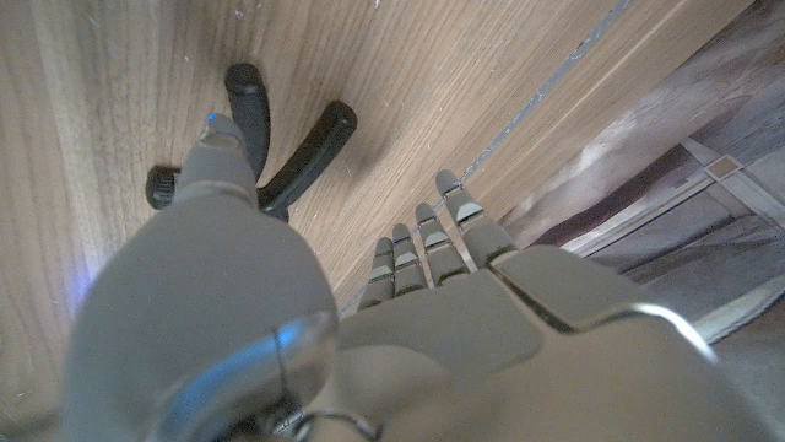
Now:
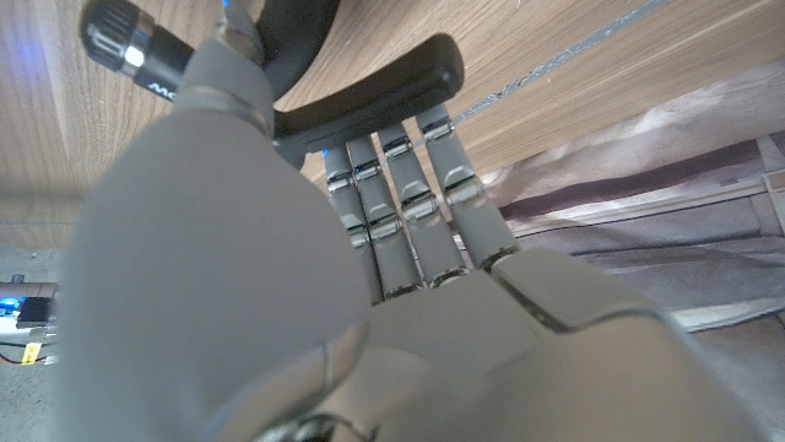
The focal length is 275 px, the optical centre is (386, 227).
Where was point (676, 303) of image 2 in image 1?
[697, 310]
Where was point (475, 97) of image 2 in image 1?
[430, 202]
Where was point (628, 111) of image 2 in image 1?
[566, 156]
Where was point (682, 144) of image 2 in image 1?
[625, 165]
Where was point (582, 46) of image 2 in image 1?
[494, 144]
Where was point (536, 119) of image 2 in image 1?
[492, 192]
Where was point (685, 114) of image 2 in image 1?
[614, 142]
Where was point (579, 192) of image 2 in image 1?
[560, 232]
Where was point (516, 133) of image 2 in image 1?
[482, 206]
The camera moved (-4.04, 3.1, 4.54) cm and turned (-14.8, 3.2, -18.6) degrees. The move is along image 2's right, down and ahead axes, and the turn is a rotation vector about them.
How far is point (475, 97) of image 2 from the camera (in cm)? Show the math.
Same point in image 1: (430, 202)
Lens distortion: small, but non-square pixels can throw off triangulation
Depth ≈ 32.3 cm
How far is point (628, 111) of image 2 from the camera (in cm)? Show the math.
Same point in image 1: (566, 156)
Lens distortion: small, but non-square pixels can throw off triangulation
Depth ≈ 41.4 cm
